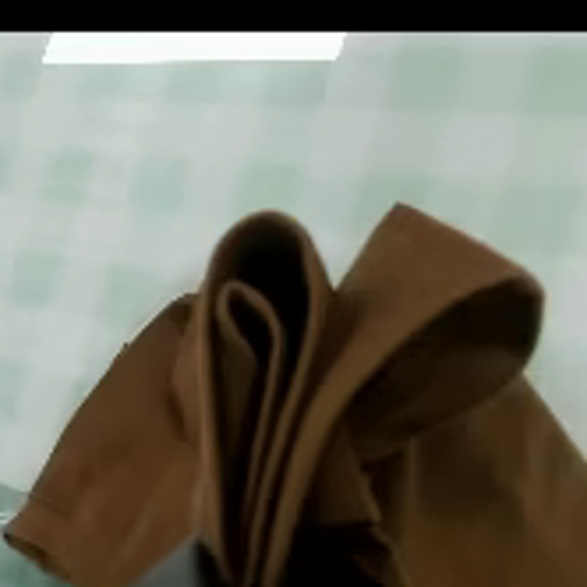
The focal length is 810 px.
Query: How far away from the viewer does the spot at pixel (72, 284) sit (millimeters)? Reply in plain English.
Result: From where the picture was taken, the spot at pixel (72, 284) is about 537 millimeters away.
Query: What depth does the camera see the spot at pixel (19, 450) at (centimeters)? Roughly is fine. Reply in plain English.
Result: From the viewpoint of this photo, the spot at pixel (19, 450) is 51 centimeters away.
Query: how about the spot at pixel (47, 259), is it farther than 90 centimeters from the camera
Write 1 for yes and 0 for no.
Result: 0
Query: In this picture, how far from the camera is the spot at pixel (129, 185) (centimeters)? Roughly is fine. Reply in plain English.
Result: The range from the camera to the spot at pixel (129, 185) is 54 centimeters.
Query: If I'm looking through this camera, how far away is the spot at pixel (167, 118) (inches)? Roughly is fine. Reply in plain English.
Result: Relative to the camera, the spot at pixel (167, 118) sits at a depth of 22 inches.
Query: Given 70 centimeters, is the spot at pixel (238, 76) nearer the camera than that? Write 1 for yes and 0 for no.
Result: 1
